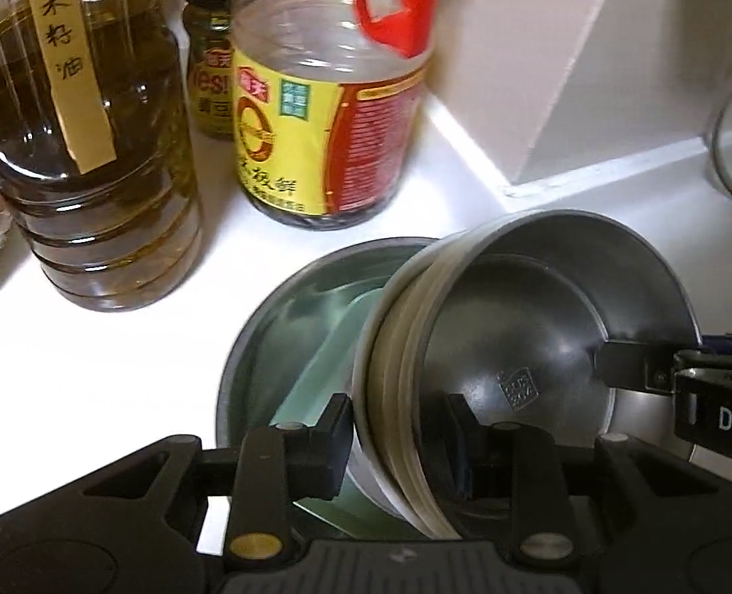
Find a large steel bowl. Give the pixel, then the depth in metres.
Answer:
[281,321], 0.253 metres

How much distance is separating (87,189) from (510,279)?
0.600ft

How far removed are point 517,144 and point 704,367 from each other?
0.185 metres

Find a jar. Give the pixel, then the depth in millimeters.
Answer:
(208, 55), 288 millimeters

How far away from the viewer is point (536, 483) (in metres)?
0.076

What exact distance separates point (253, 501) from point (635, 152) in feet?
1.211

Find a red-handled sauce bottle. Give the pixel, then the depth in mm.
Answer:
[335, 81], 220 mm

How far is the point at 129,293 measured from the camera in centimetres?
26.3

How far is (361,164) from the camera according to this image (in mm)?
274

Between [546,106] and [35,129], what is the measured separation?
0.822ft

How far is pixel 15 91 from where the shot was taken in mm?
155

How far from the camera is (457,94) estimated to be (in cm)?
30.3

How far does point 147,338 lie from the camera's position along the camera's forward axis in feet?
0.888

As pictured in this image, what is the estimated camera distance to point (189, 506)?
8.0 cm

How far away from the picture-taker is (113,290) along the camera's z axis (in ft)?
0.833

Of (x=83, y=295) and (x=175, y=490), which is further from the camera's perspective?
(x=83, y=295)

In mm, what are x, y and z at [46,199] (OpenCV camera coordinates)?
(-147, -43, 189)

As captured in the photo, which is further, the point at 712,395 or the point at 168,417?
the point at 168,417

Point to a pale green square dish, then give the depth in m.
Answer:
[328, 355], 0.266 m

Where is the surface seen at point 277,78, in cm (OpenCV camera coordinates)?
(-4.4, -10.5, 22.1)
